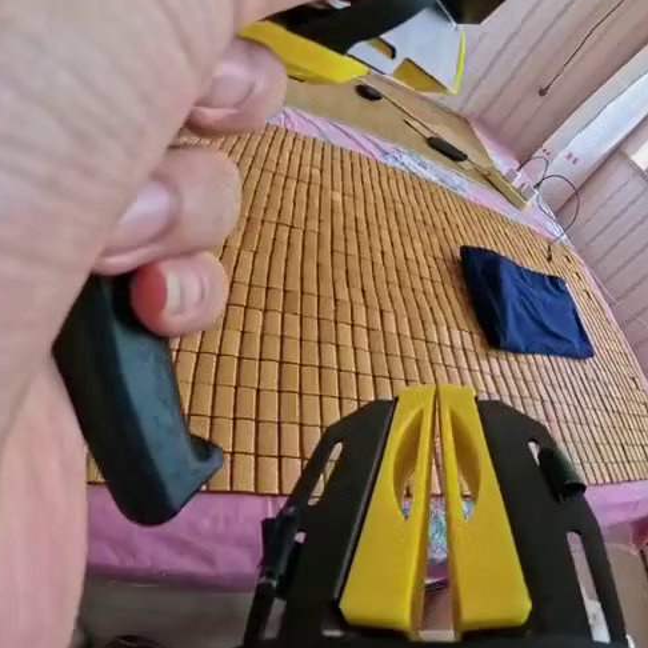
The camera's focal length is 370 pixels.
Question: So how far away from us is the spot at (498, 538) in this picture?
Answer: That's 5.7 centimeters.

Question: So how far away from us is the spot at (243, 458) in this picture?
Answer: That's 37.1 centimeters.

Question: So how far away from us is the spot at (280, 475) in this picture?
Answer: That's 36.9 centimeters.

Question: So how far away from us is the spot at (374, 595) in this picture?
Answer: That's 5.4 centimeters.

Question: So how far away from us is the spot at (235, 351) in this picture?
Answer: That's 45.1 centimeters.

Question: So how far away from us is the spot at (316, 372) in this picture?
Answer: That's 46.4 centimeters.

